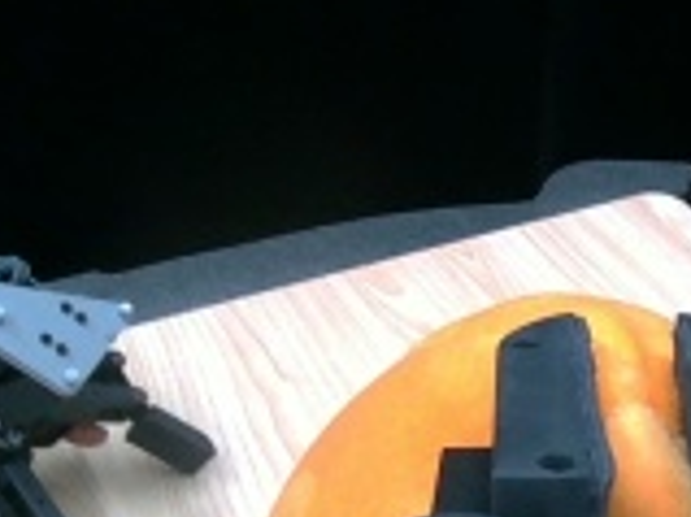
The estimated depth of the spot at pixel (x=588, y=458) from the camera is 7.7 cm.
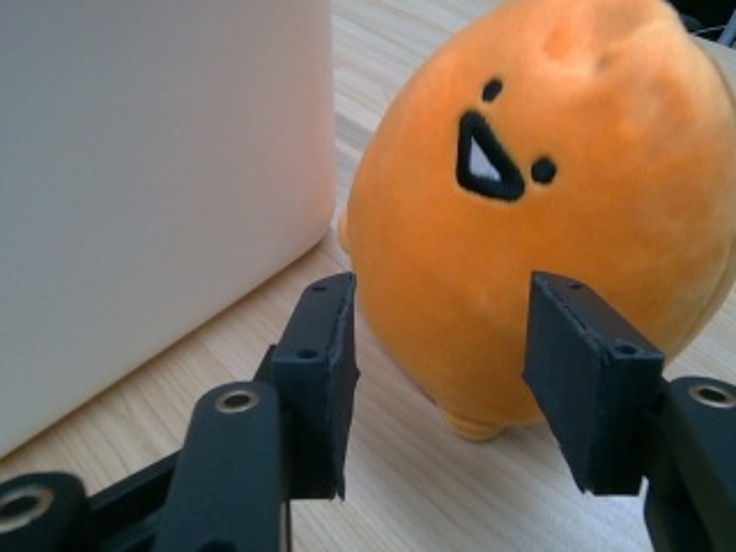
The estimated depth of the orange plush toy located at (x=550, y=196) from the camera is 9.8 cm.
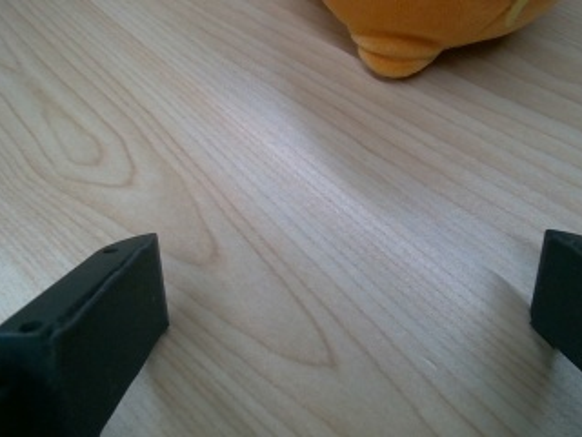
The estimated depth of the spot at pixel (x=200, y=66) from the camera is 14.0 cm.
